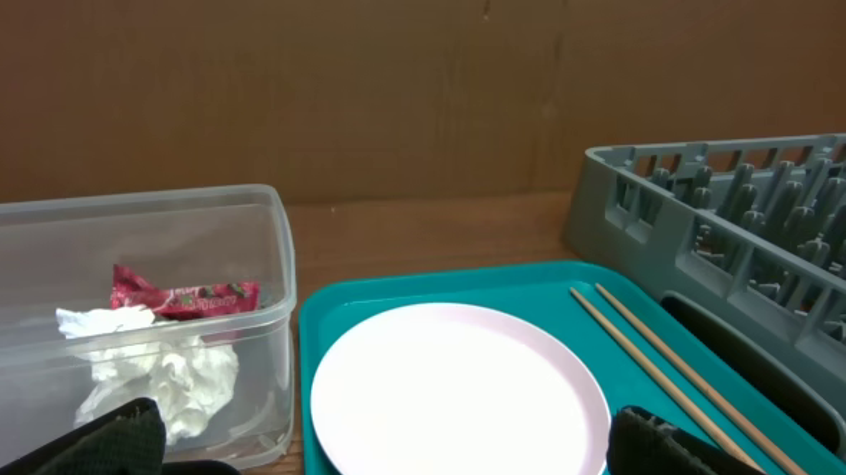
Input: Where does the plate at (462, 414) sit laterally compared with the fingertips (centimetres)?
Output: Close to 4.8 centimeters right.
Input: How far left/right must the TCP travel to sit in line with the red sauce packet (centimetres)?
Output: Something like 15.2 centimeters left.
